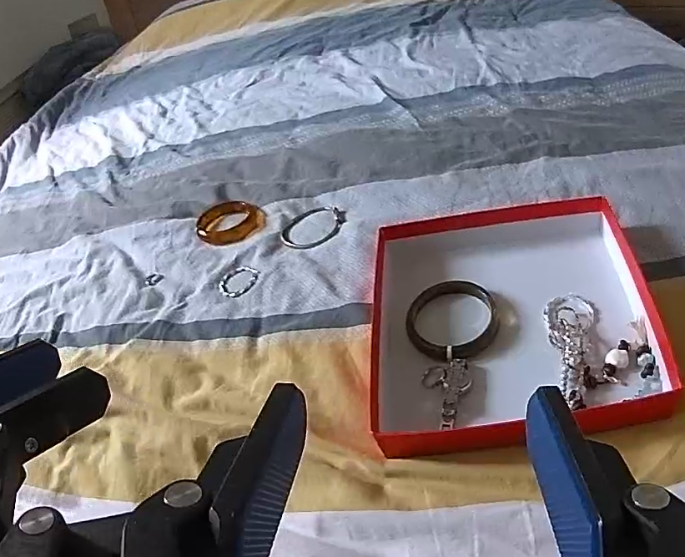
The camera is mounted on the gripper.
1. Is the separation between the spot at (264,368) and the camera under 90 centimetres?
yes
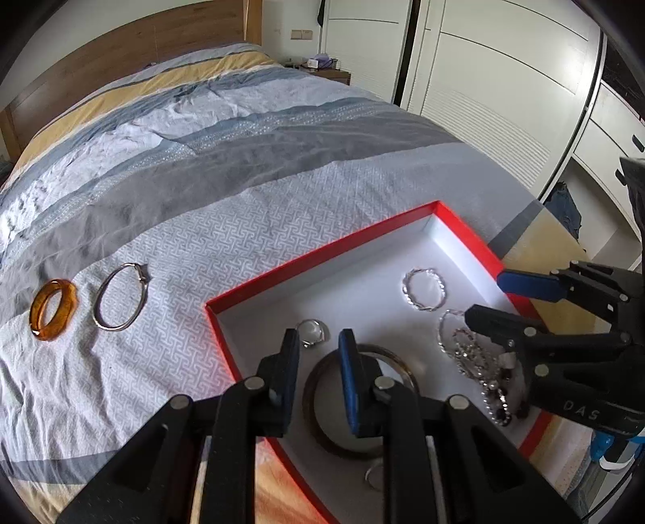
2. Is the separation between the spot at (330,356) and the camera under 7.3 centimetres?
no
